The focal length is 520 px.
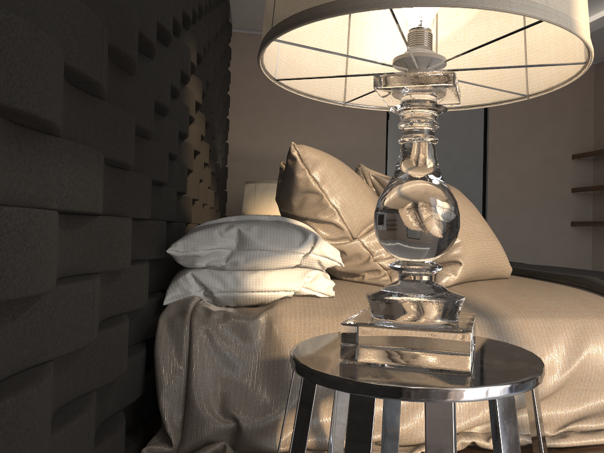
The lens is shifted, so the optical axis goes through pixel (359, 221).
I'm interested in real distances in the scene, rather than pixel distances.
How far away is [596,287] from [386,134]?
332 centimetres

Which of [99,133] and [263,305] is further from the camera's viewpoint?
[263,305]

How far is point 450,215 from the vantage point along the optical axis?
709 millimetres

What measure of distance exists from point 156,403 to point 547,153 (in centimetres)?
452

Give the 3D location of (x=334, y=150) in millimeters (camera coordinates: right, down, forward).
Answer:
(-223, -634, 4655)

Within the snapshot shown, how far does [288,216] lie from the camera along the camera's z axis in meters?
1.78

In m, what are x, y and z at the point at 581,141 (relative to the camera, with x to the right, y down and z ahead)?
(2.19, -0.79, 5.10)

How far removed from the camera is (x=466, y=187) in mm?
4929

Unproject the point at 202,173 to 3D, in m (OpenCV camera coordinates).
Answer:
(-0.71, -0.21, 2.33)

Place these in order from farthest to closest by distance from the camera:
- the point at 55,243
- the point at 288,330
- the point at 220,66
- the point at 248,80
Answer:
1. the point at 248,80
2. the point at 220,66
3. the point at 288,330
4. the point at 55,243

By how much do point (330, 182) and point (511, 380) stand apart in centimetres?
106

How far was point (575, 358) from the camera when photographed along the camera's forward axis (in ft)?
4.41

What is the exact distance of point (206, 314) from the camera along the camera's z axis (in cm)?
123

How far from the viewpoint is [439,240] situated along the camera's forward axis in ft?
2.31

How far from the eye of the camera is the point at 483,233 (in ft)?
5.82

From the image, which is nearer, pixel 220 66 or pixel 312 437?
pixel 312 437

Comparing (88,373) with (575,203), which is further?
(575,203)

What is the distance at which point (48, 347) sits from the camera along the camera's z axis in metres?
0.68

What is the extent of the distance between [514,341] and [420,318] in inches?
29.5

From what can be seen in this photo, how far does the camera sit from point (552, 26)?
0.81 m

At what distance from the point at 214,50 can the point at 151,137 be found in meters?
1.82

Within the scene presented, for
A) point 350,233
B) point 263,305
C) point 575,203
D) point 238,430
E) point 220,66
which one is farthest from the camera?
point 575,203

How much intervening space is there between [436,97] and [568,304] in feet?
3.32
